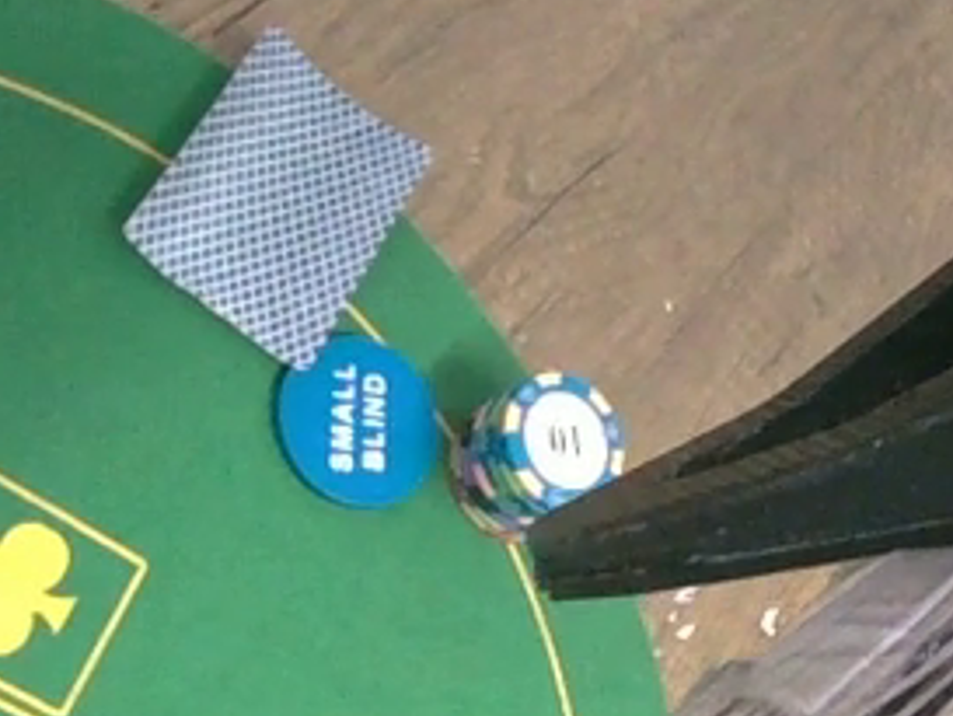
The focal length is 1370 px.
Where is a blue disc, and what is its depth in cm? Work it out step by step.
Pixel: (361, 441)
Opposite edges: (314, 365), (410, 493)
Apparent span = √((410 − 314)² + (493 − 365)²) = 160 px
Real span ≈ 4.4 cm
Depth = focal length × real span ÷ apparent span = 1370 × 4.4 ÷ 160 = 37.7 cm
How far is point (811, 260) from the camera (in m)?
0.514
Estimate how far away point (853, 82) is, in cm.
55.5
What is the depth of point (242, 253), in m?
0.368
